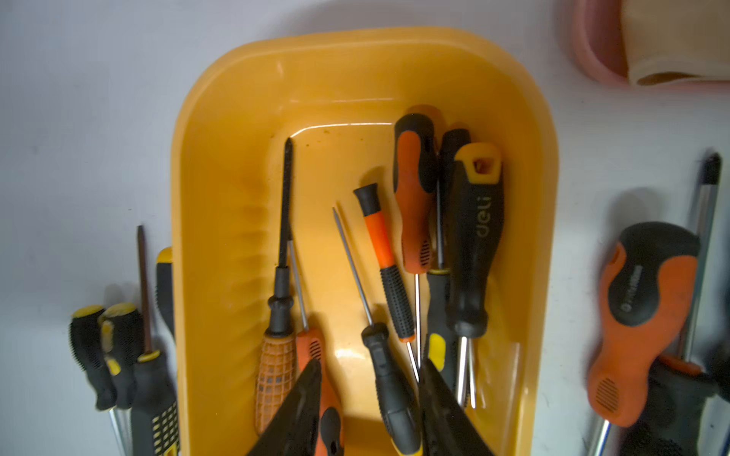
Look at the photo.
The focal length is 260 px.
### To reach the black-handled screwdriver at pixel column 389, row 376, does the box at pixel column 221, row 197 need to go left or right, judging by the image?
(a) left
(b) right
(b) right

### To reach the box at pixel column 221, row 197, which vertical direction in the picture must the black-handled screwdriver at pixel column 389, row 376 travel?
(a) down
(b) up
(b) up

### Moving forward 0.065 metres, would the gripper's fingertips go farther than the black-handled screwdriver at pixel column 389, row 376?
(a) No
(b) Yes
(b) Yes

